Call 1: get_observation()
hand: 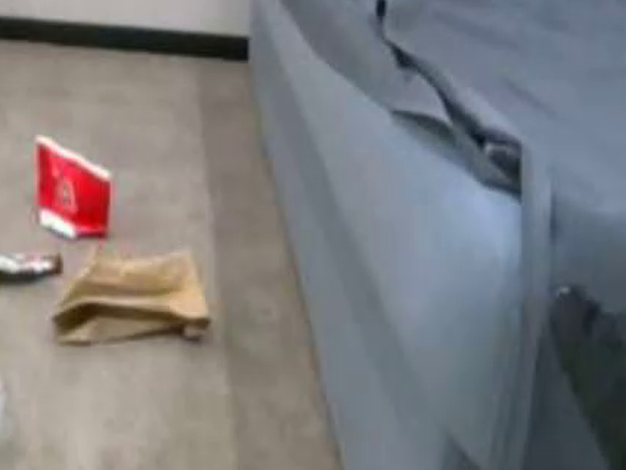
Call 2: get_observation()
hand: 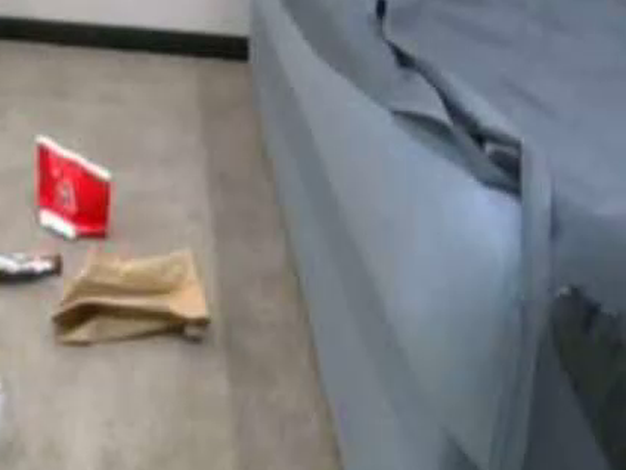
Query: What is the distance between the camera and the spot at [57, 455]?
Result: Roughly 681mm
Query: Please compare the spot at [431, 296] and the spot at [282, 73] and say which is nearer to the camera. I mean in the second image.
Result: The spot at [431, 296]
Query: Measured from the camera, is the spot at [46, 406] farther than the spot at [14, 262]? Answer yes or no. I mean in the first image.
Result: No
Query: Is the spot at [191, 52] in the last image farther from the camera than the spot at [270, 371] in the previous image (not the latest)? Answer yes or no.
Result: Yes
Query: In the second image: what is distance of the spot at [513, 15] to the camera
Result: Roughly 839mm
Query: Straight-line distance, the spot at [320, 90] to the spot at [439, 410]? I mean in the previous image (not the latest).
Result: Roughly 403mm
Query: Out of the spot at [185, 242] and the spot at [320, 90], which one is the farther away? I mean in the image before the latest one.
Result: The spot at [185, 242]
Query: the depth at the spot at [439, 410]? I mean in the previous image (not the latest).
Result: Roughly 483mm
